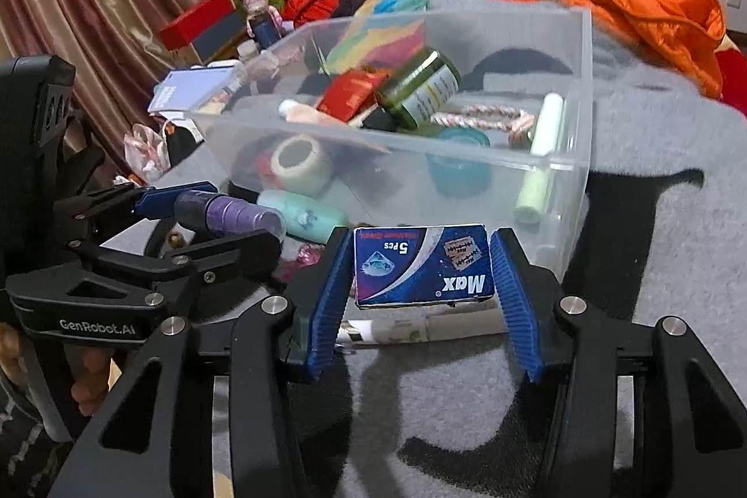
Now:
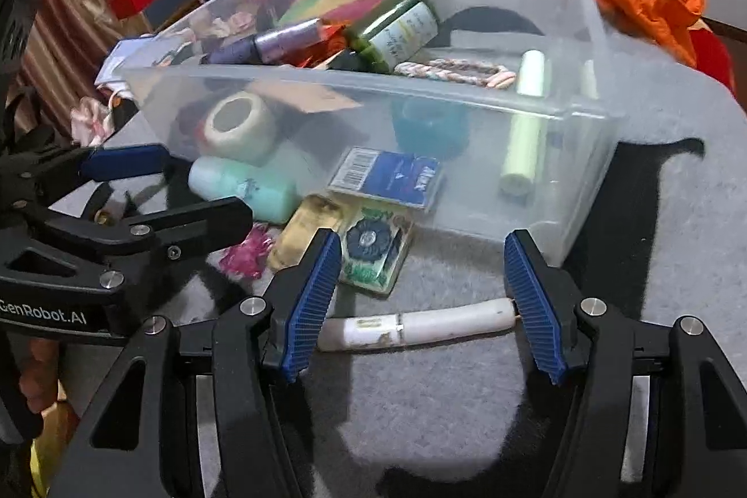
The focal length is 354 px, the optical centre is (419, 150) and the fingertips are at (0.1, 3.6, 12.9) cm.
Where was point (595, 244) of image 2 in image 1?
[593, 265]
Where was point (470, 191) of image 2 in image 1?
[491, 220]
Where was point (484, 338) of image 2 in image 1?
[494, 337]
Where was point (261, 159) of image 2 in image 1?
[319, 193]
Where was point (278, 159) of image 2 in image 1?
[332, 193]
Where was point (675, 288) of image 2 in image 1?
[665, 304]
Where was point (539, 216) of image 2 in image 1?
[543, 241]
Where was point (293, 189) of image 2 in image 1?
[346, 218]
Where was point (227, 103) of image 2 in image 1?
[290, 143]
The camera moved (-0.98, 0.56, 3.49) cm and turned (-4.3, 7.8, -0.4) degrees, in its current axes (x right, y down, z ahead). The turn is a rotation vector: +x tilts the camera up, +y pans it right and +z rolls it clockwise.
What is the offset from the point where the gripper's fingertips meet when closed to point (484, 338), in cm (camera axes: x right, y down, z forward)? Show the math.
Match in image 1: (494, 337)
Lens distortion: too large to triangulate
Depth by eye ~ 11.0 cm
Right of the camera ~ 2.3 cm
Down from the camera ~ 6.6 cm
Offset = (right, down, depth) - fingertips = (2.3, 6.6, 11.0) - (0.1, 3.6, 12.9) = (2.2, 3.0, -1.9) cm
Would the fingertips close on that exact spot? no
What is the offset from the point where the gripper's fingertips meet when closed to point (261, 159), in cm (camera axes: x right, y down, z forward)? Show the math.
Match in image 1: (319, 193)
Lens distortion: small
Without the rotation = (319, 193) rotated by (4.3, -7.8, 0.4) degrees = (265, 167)
Shift in y = 167 - 159 = 8 px, too small to triangulate
Depth by eye ~ 15.4 cm
Right of the camera ~ -7.4 cm
Down from the camera ~ 0.4 cm
Offset = (right, down, depth) - fingertips = (-7.4, 0.4, 15.4) - (0.1, 3.6, 12.9) = (-7.5, -3.2, 2.5) cm
Would the fingertips close on that exact spot? no
